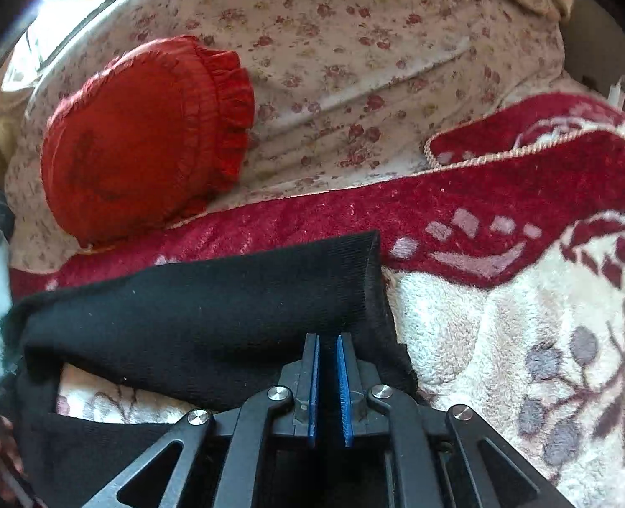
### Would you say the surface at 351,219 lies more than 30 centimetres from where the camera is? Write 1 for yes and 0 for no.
0

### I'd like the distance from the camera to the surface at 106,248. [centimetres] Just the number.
28.6

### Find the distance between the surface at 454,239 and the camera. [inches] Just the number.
6.2

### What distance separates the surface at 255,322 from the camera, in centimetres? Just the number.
11.9

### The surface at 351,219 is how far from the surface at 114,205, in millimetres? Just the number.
322

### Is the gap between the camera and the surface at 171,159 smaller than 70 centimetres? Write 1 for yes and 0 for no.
1

